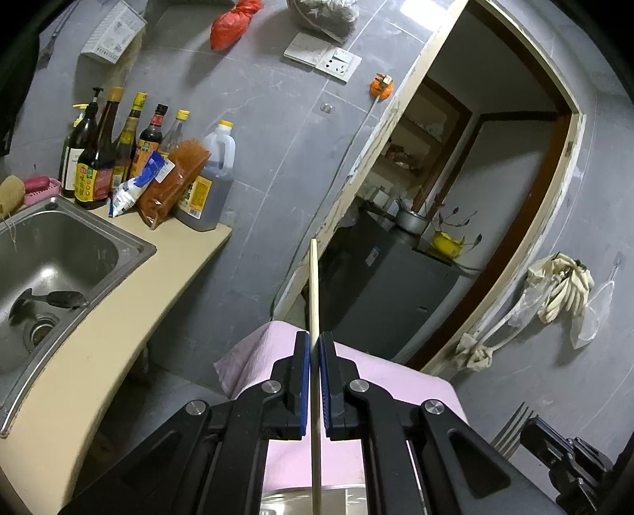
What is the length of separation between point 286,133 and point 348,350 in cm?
48.7

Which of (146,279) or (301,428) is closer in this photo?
(301,428)

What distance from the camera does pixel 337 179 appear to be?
561 millimetres

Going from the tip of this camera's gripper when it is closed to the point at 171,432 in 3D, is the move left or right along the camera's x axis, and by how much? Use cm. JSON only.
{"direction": "left", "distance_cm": 4.3}

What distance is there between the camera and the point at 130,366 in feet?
0.686

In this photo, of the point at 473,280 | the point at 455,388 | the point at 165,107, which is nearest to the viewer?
the point at 165,107

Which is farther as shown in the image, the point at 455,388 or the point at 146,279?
the point at 455,388

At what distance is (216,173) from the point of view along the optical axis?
454mm

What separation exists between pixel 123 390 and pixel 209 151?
941 mm

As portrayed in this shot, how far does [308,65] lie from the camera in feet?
1.356

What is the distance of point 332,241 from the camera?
170.2 centimetres

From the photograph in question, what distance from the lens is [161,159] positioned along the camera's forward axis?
42.2cm

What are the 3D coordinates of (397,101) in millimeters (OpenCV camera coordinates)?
(209, -433, 467)

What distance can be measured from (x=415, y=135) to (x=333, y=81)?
1564 mm

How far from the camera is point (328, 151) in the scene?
0.525 metres

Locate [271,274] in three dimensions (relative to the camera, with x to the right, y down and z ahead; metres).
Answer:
(-0.117, -0.003, 0.677)

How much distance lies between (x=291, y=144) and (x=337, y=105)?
0.479 feet

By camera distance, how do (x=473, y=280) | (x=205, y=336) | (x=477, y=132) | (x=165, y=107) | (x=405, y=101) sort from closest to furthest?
1. (x=165, y=107)
2. (x=405, y=101)
3. (x=205, y=336)
4. (x=473, y=280)
5. (x=477, y=132)

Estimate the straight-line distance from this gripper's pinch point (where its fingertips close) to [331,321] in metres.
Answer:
1.208

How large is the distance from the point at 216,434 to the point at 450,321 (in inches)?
42.34

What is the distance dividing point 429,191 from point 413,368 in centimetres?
136.9

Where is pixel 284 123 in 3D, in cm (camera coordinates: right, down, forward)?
(-6.6, -35.4, 48.7)

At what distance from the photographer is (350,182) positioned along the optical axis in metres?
0.568

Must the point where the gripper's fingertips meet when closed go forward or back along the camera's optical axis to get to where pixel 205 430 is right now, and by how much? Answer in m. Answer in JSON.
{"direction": "back", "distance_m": 0.071}

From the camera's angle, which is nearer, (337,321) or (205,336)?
(205,336)

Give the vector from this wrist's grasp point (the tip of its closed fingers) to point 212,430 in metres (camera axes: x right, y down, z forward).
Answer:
(-0.032, 0.015, -0.068)

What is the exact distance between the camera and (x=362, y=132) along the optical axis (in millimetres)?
505
